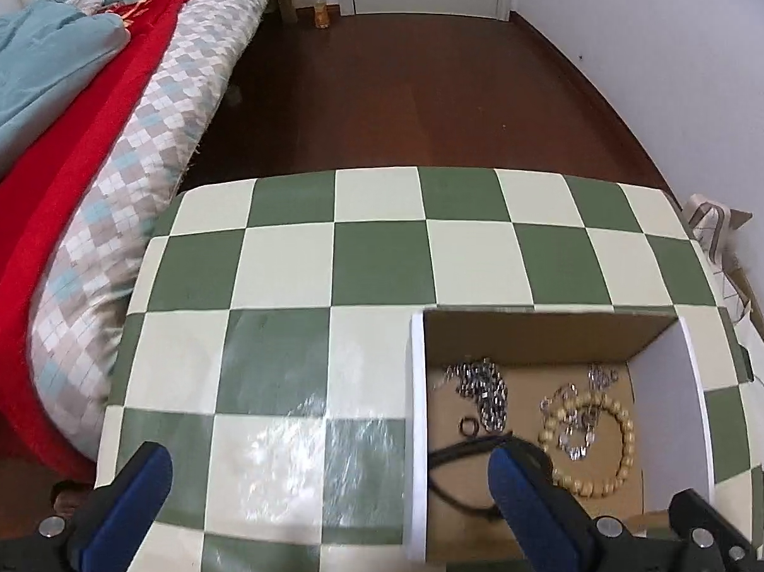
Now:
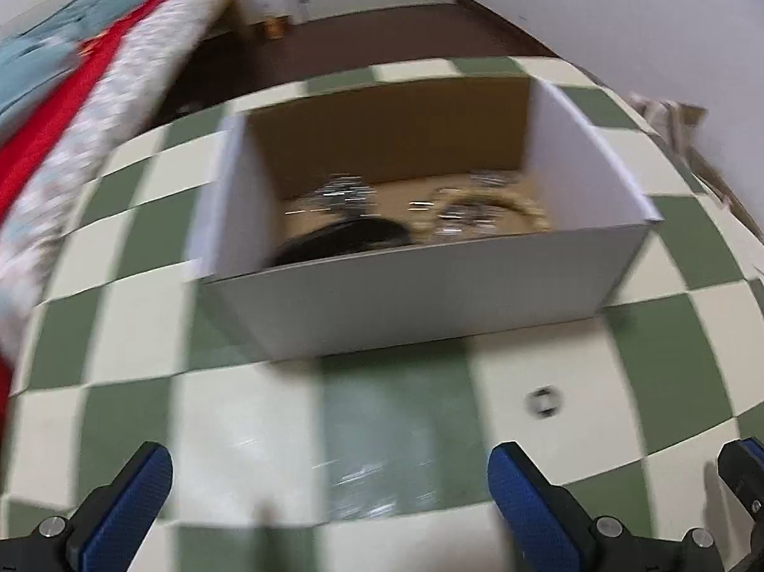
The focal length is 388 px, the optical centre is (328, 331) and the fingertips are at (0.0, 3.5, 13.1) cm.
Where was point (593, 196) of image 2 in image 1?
[677, 458]
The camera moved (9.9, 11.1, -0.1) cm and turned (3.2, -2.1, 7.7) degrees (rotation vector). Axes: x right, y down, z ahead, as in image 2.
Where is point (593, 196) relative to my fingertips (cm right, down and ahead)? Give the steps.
In image 1: (677, 458)
Lens distortion: too large to triangulate
Depth by eye ≈ 14.1 cm
Right of the camera ≈ 12.3 cm
Down from the camera ≈ -6.3 cm
From the fingertips = (right, down, depth) - fingertips = (12.3, -6.3, 14.1) - (0.0, 3.5, 13.1) = (12.3, -9.8, 1.0) cm
Between the fingers? no
